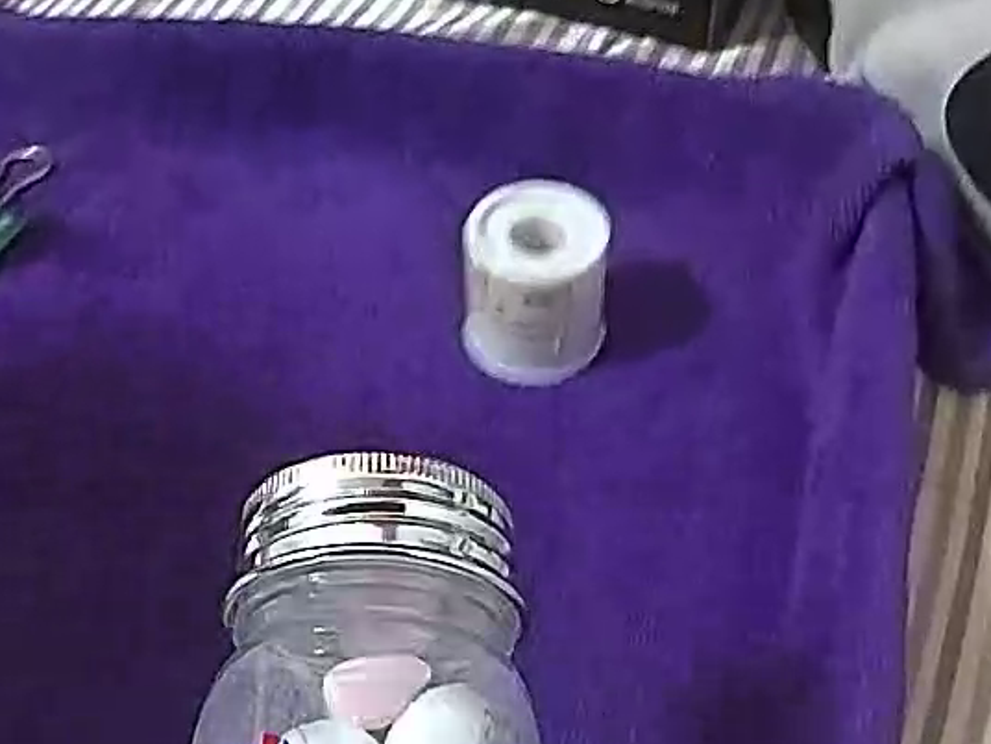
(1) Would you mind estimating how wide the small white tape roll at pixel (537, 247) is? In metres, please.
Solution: 0.028 m
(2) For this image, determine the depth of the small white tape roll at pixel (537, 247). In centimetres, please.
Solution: 22.1 cm
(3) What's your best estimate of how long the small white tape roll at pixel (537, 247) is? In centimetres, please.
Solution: 4.2 cm
